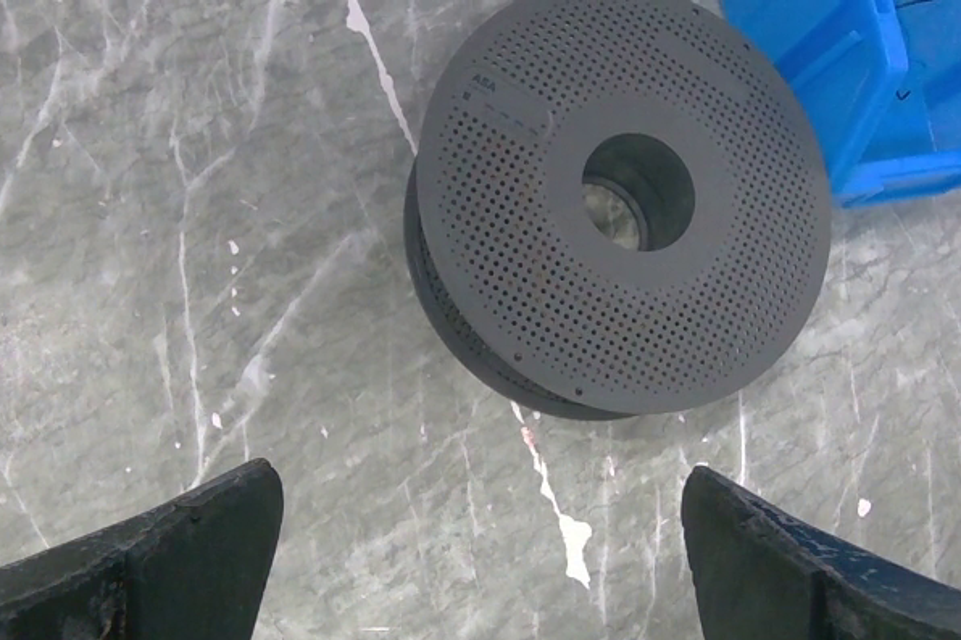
[request] To push the blue bin at [948, 87] off the nearer of the photo's left and right edges, which side of it do I poke, left or right?
[reply] left
[request] Suppose the image is cut in two down the middle and only the left piece is saved. Is the part of the blue bin at [948, 87] in the saved piece?
[reply] no
